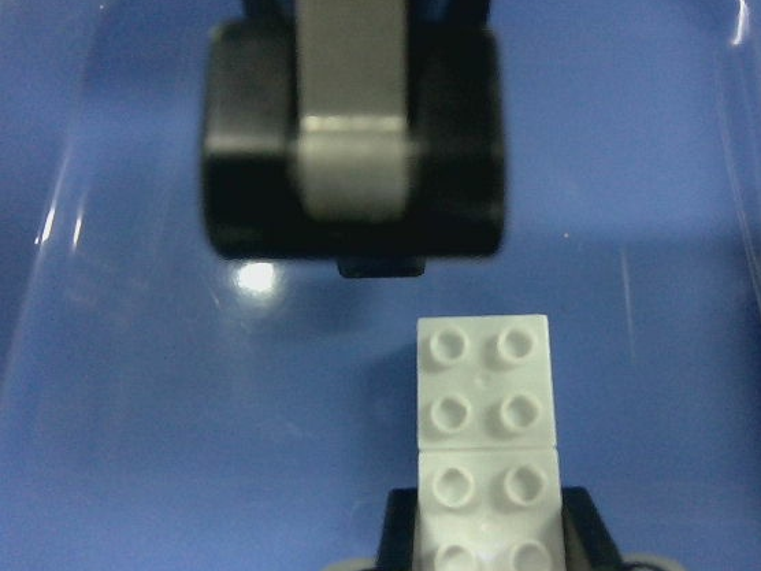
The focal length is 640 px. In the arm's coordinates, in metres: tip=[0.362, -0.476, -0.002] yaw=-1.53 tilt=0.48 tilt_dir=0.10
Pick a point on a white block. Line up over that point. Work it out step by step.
White block: pixel (485, 390)
Where the gripper would land: (487, 527)
Error right in the picture ≈ 0.000 m
Error up in the picture ≈ 0.029 m
Picture right, in the arm's axes = (cos(yaw), sin(yaw)) = (cos(-1.53), sin(-1.53)) = (0.041, -0.999)
Picture up, in the arm's axes = (-sin(yaw), cos(yaw)) = (0.999, 0.041)
Move = error right × picture right + error up × picture up = 0.000 × (0.041, -0.999) + 0.029 × (0.999, 0.041) = (0.029, 0.001) m
New position = tip + move = (0.362, -0.476) + (0.029, 0.001) = (0.391, -0.475) m
Length of the move = √(0.029² + 0.001²) = 0.029 m
Already lined up (within 0.02 m)? 0.029 ≥ 0.02, so no
